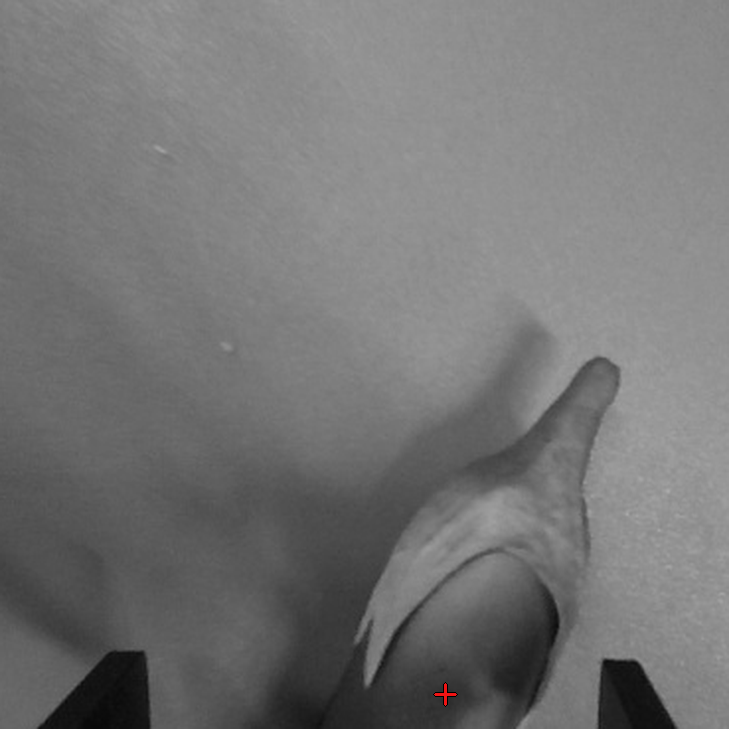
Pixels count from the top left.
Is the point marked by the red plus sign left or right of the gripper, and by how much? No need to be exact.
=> right by 14 mm
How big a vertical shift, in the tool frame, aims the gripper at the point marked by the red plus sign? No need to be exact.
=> up by 18 mm
